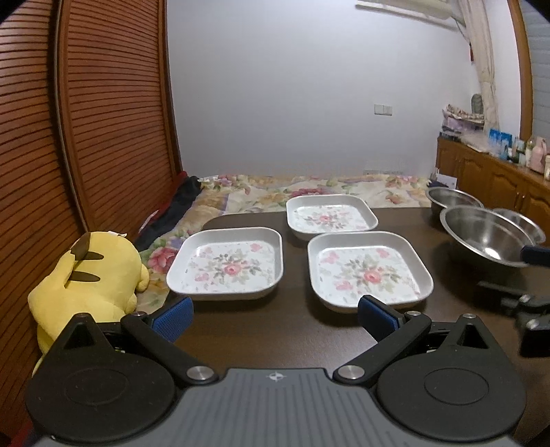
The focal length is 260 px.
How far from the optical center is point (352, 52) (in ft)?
5.373

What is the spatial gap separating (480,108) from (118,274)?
274.3 cm

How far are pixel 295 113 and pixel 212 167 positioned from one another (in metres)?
0.869

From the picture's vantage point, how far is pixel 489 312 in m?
0.223

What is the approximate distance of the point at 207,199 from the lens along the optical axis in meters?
1.179

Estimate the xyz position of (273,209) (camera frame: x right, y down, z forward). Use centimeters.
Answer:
(-2.6, -13.3, 114.4)

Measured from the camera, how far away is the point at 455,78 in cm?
160.0

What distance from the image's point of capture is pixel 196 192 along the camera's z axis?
122.3cm

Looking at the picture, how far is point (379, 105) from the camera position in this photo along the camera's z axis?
6.083ft

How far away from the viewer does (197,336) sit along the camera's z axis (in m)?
0.242

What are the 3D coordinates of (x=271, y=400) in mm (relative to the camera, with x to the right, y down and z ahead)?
(-2, 36, 49)

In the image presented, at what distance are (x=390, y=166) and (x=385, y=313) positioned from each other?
7.659ft

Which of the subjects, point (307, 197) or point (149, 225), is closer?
point (307, 197)

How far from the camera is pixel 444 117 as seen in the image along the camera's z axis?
179.0cm

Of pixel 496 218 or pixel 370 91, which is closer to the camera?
pixel 496 218

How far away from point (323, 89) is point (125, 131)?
5.313ft

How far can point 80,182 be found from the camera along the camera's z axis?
1.860 feet

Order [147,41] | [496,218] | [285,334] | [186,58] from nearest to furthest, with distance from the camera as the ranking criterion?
[285,334] → [496,218] → [147,41] → [186,58]

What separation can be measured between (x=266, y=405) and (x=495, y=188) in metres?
1.919

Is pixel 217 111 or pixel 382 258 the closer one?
pixel 382 258

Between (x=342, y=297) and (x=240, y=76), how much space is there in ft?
6.862

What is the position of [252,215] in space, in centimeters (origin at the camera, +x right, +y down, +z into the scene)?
(-5.1, -4.5, 48.5)

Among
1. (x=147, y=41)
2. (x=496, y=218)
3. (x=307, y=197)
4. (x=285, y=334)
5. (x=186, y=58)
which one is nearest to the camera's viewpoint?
(x=285, y=334)
